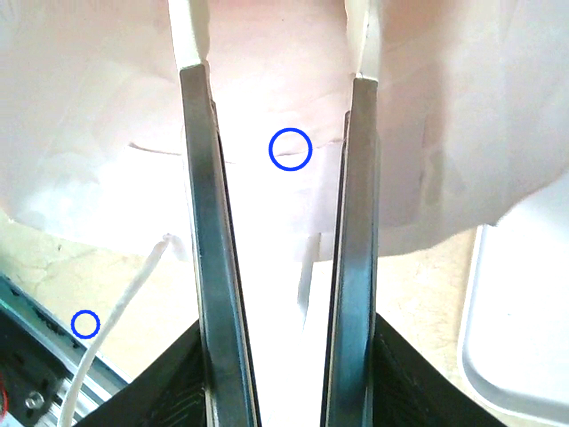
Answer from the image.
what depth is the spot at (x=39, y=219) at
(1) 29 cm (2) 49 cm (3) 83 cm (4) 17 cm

1

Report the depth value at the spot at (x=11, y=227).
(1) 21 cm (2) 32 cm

2

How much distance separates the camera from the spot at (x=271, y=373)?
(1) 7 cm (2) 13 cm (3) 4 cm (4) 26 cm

4

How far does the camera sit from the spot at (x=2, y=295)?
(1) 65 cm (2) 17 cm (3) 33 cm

3

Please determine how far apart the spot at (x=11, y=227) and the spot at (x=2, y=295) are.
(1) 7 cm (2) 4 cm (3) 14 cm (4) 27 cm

1

